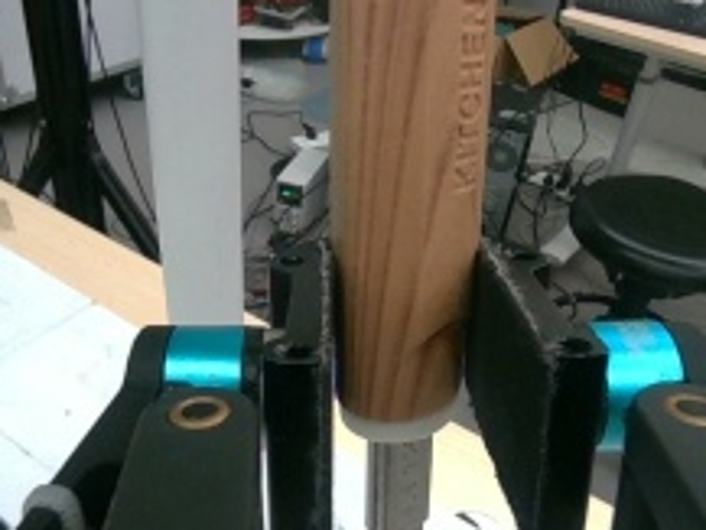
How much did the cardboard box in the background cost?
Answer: Can't tell from the photo.
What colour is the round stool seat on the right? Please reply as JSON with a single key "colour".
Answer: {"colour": "black"}
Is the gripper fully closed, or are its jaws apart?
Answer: Jaws apart, around an object.
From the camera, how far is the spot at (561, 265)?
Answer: 1.77 meters
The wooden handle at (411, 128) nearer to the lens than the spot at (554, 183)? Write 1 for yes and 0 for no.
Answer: 1
